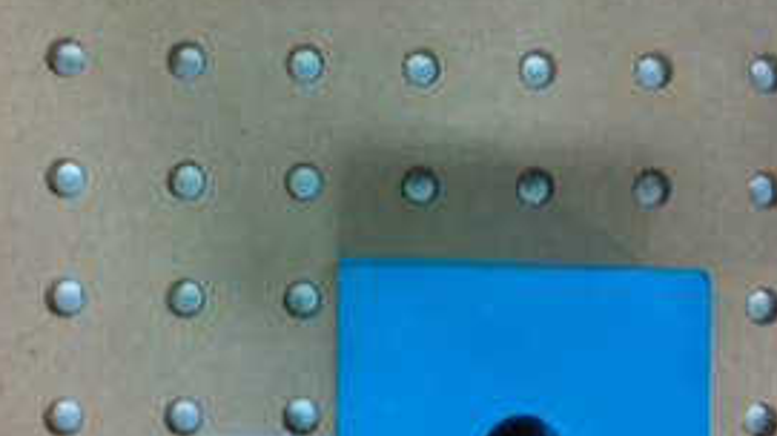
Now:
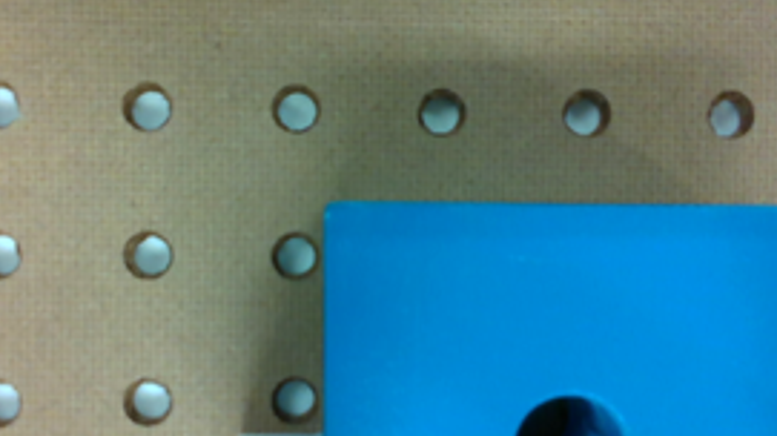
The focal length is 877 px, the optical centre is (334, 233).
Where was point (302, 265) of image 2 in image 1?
[307, 306]
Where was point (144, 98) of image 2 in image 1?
[183, 172]
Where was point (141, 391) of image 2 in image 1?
[178, 408]
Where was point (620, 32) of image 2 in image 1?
[562, 122]
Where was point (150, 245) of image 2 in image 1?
[186, 290]
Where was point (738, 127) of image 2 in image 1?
[659, 196]
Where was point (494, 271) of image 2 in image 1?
[455, 315]
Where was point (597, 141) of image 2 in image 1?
[544, 209]
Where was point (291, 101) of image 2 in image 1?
[299, 175]
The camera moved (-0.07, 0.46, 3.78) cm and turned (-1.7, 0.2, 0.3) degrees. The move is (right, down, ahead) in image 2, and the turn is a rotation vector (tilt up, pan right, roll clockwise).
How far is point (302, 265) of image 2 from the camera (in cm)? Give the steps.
Match in image 1: (307, 306)
Lens distortion: small
Without the rotation = (307, 306) rotated by (1.7, -0.2, -0.3) degrees = (304, 280)
Shift in y = 280 - 265 = 15 px
Pixels from centre = 280 - 233 = 47 px
Depth = (focal length * move down - pixels from centre * move ahead) / shift = (877 * 0.46 - 47 * 3.78) / 15 = (403.42 - 177.66) / 15 = 225.76 / 15 = 15.1 cm
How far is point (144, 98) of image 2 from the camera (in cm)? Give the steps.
Match in image 1: (183, 172)
Lens distortion: small
Without the rotation = (183, 172) rotated by (1.7, -0.2, -0.3) degrees = (179, 147)
Shift in y = 147 - 98 = 49 px
Pixels from centre = 147 - 233 = -86 px
Depth = (focal length * move down - pixels from centre * move ahead) / shift = (877 * 0.46 - (-86) * 3.78) / 49 = (403.42 - (-325.08)) / 49 = 728.5 / 49 = 14.9 cm
